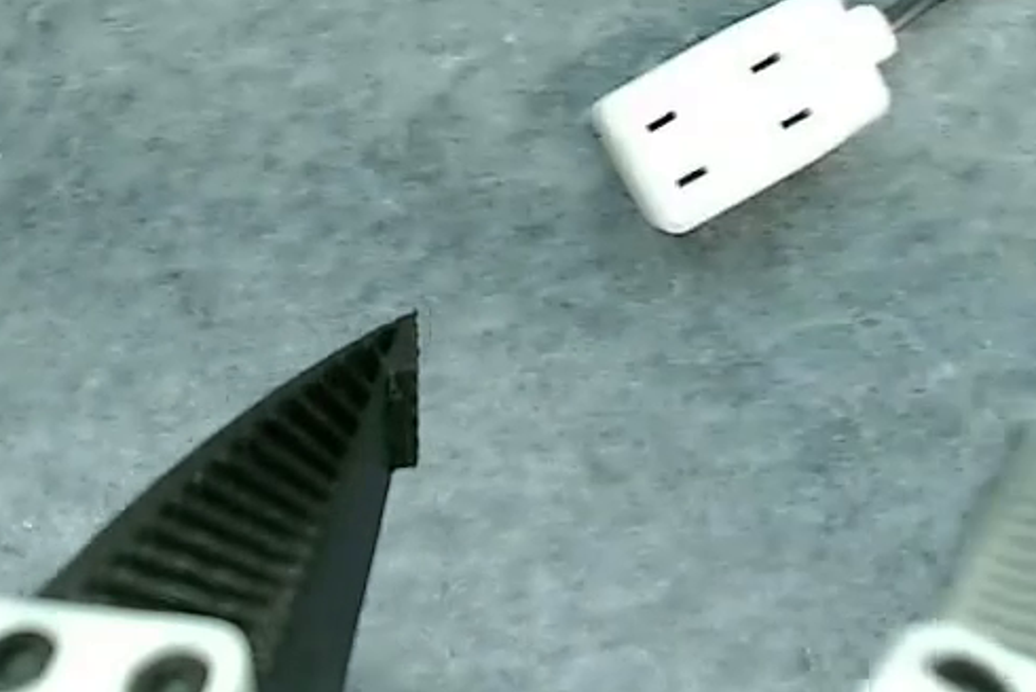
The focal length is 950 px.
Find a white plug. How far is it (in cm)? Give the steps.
Pixel: (770, 94)
Edge pixels: (622, 177), (891, 27)
Size in the image = √((891 - 622)² + (177 - 27)²) = 308 px
Real size ≈ 5.8 cm
Distance = focal length · real size / size in the image = 950 · 5.8 / 308 = 17.9 cm
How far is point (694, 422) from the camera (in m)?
0.201
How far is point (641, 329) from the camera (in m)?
0.200
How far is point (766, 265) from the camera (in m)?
0.197
